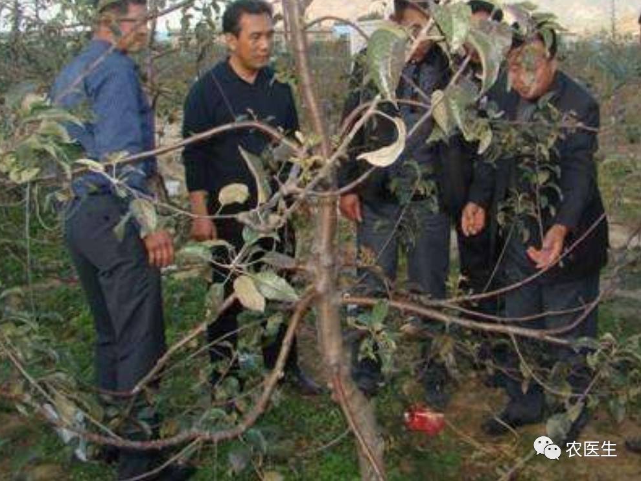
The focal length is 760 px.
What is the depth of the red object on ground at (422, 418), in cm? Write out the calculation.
Edge pixels: (404, 415), (445, 423)
True size ≈ 17.4 cm
Size in pixels = √((445 − 404)² + (423 − 415)²) = 42 px
Distance from the camera = focal length × true size ÷ size in pixels = 760 × 17.4 ÷ 42 = 314.9 cm
